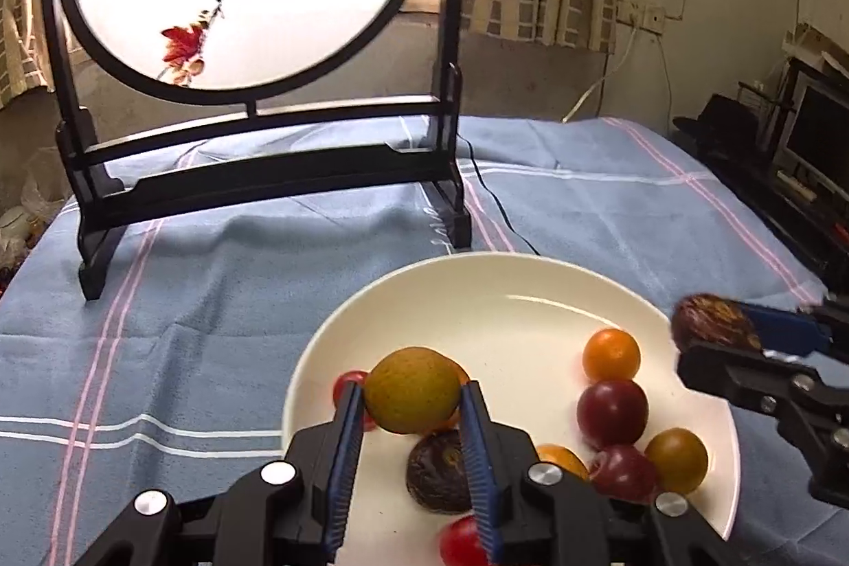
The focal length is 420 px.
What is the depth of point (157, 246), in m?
0.336
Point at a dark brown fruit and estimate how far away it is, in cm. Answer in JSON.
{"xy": [703, 317], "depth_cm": 12.5}
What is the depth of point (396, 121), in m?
0.544
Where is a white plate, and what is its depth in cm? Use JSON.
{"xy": [516, 320], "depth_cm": 27.9}
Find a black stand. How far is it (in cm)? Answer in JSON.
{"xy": [108, 205], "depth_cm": 31.9}
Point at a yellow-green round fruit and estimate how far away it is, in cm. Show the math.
Position in the image: (413, 389)
Edges: (364, 390), (459, 390)
Span in the image = 459 − 364 = 95 px
Real span ≈ 2.6 cm
Distance from the camera = focal length × real span ÷ span in the image = 420 × 2.6 ÷ 95 = 11.5 cm
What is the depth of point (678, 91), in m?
1.030
